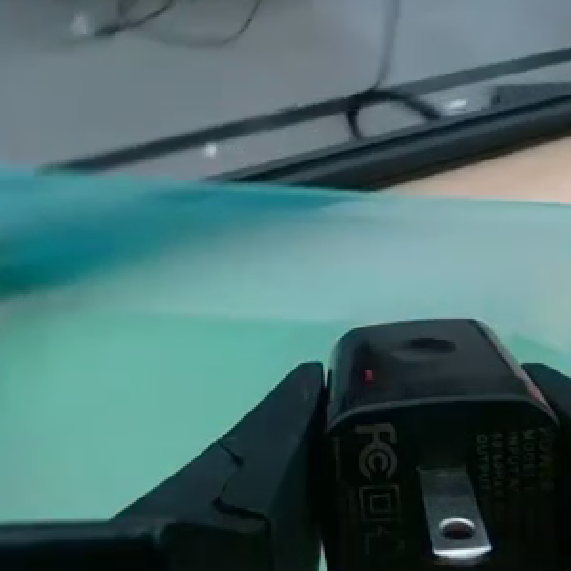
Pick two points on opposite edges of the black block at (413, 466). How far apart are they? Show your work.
Physical size ≈ 2.9 cm
Endpoints: (327, 466), (554, 466)
Size in the image = 554 - 327 = 227 px
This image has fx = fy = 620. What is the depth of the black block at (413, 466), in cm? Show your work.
Depth = focal length · physical size / size in the image = 620 · 2.9 / 227 = 7.9 cm
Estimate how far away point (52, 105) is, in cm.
169.7
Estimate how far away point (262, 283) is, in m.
0.27
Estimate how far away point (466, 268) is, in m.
0.25
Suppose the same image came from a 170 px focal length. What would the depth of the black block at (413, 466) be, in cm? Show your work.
Depth = focal length · physical size / size in the image = 170 · 2.9 / 227 = 2.2 cm
